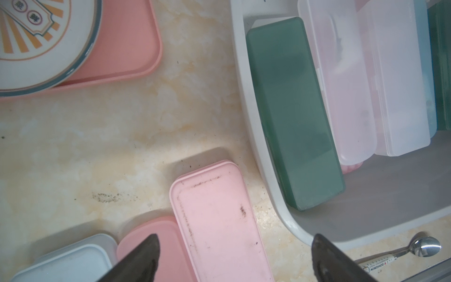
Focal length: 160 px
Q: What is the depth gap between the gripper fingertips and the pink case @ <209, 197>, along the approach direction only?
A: 8 cm
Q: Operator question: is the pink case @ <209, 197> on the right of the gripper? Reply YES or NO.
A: NO
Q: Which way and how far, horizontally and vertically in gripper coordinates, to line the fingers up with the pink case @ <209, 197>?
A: left 2 cm; down 4 cm
